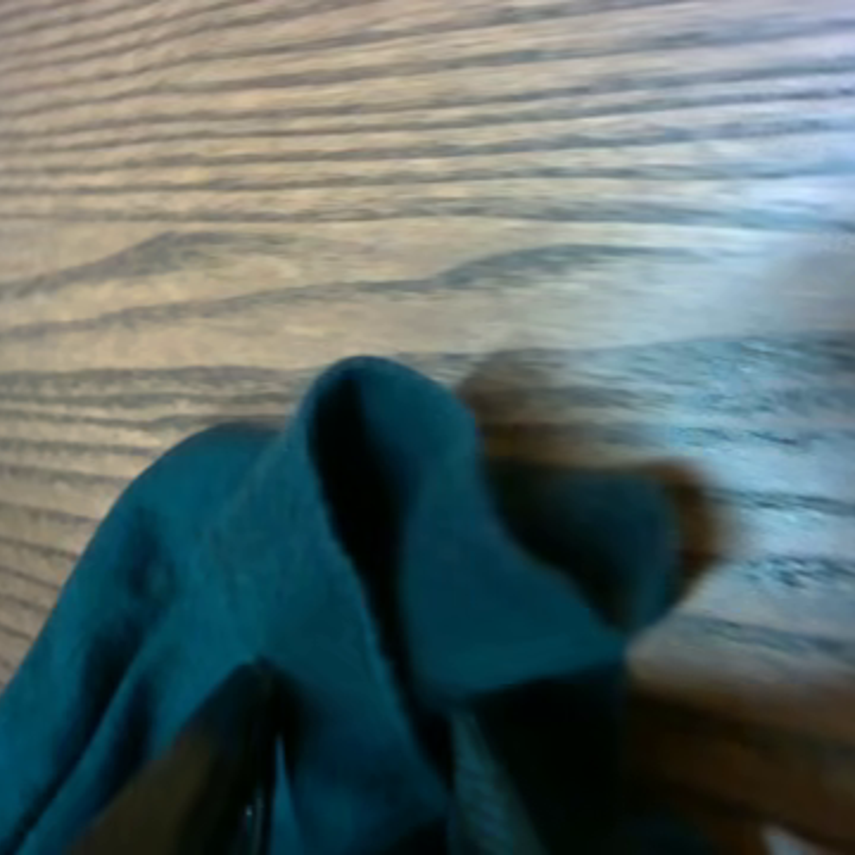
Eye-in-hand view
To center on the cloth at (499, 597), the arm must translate right.
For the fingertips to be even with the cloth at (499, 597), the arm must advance 0.01 m.
